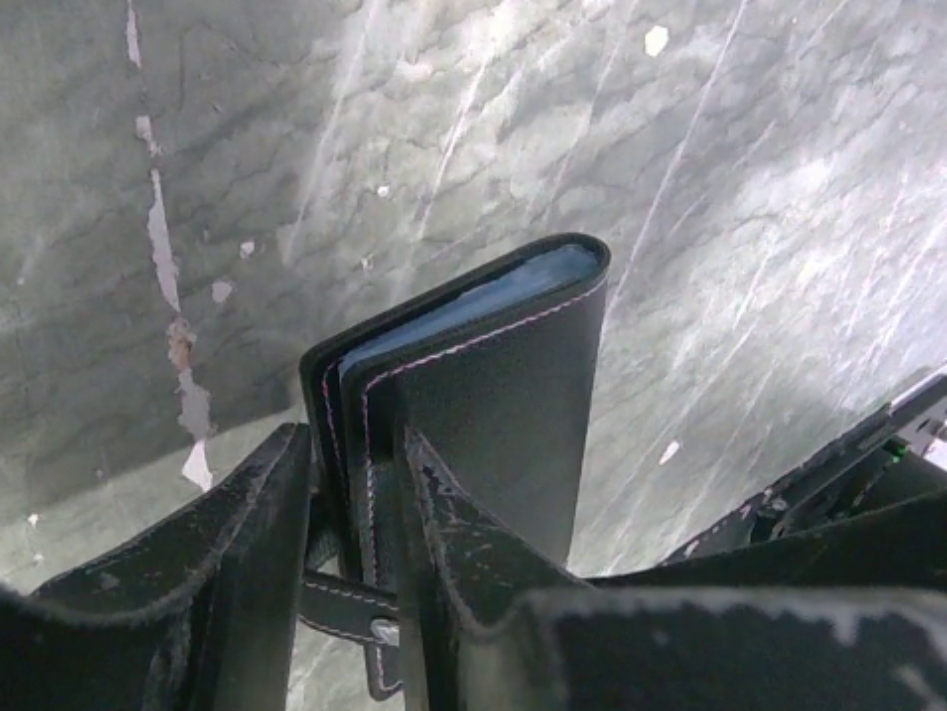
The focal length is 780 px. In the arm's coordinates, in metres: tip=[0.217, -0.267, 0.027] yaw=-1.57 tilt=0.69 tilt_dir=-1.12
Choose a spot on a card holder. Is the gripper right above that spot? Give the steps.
Card holder: at (483, 362)
Spot straight below the gripper: (388, 446)
Gap right in the image ≈ 0.023 m
Gap up in the image ≈ 0.011 m
Image right, in the arm's axes = (cos(yaw), sin(yaw)) = (cos(-1.57), sin(-1.57)) = (0.001, -1.000)
Image up, in the arm's axes = (-sin(yaw), cos(yaw)) = (1.000, 0.001)
Move = gap right × image right + gap up × image up = 0.023 × (0.001, -1.000) + 0.011 × (1.000, 0.001) = (0.011, -0.023) m
Target = tip + move = (0.217, -0.267) + (0.011, -0.023) = (0.228, -0.290) m
Length of the move = √(0.011² + (-0.023)²) = 0.025 m
Lined up (within 0.02 m)? 0.025 ≥ 0.02, so no
